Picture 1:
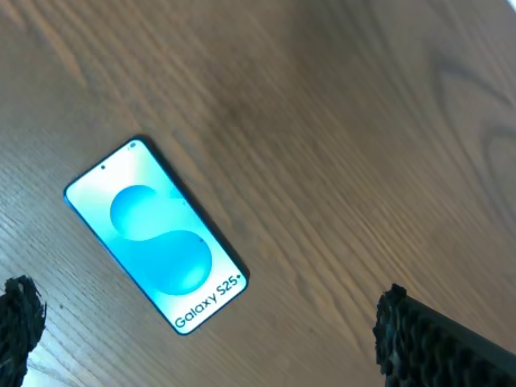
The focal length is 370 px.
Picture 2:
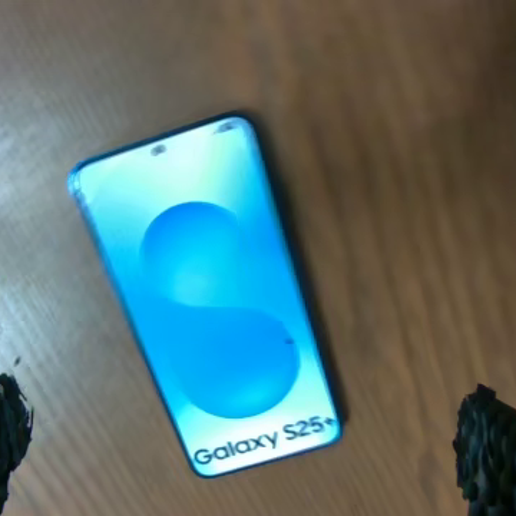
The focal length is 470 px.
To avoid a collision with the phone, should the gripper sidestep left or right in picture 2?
right
